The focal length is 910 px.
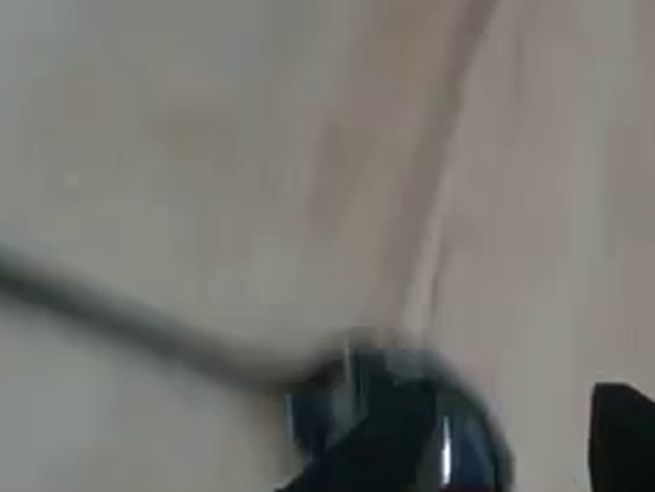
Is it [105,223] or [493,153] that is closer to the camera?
[105,223]

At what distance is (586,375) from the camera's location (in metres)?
0.255

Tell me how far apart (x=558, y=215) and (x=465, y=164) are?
0.032 m

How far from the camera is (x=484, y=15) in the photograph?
10.98 inches

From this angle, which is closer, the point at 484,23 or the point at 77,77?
the point at 77,77

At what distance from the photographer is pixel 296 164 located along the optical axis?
25.0 cm

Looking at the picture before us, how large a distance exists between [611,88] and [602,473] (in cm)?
21.1

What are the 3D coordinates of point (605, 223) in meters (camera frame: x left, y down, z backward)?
(-0.085, -0.007, -0.270)

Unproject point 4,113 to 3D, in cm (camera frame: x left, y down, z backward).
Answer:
(7.8, -3.2, -23.4)

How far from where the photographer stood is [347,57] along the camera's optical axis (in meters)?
0.263

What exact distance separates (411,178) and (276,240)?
0.142 ft

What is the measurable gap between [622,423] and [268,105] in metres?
0.178

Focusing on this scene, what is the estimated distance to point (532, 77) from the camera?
27.8 cm

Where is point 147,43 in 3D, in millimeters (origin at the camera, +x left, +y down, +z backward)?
(46, -53, -249)

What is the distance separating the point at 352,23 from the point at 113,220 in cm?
8.9

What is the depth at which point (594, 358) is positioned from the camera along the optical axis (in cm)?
25.7

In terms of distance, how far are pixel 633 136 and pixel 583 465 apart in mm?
105

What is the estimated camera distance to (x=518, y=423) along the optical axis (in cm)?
24.5

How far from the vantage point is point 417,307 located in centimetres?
24.7

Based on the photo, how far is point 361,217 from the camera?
0.821 feet
